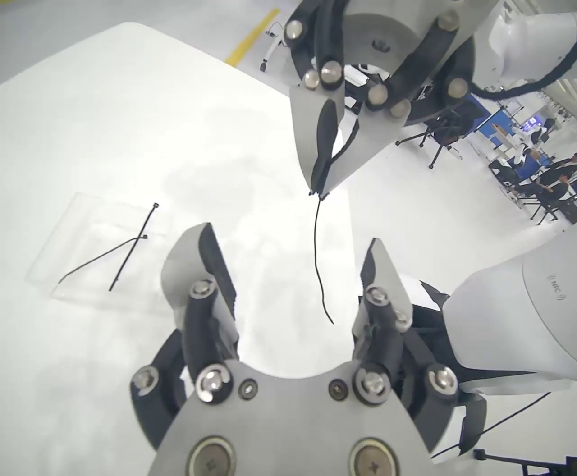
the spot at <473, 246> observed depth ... 89.5 in
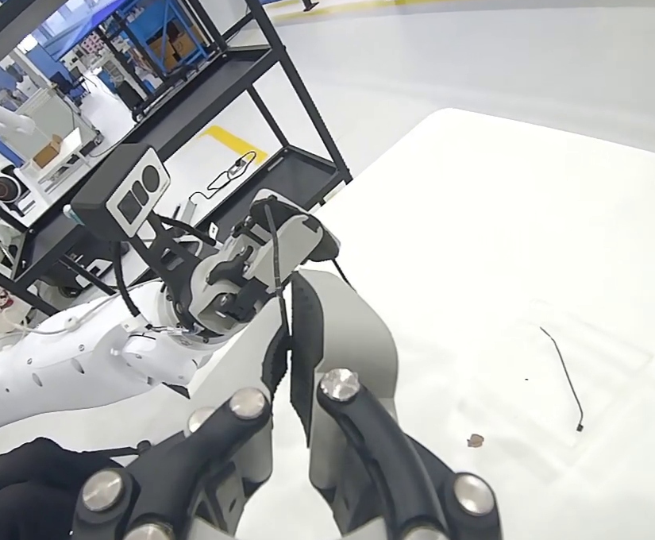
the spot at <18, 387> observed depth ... 14.3 in
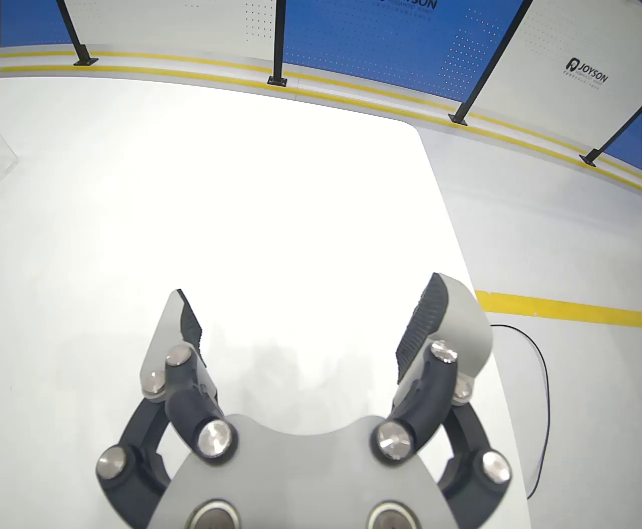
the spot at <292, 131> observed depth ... 14.5 in
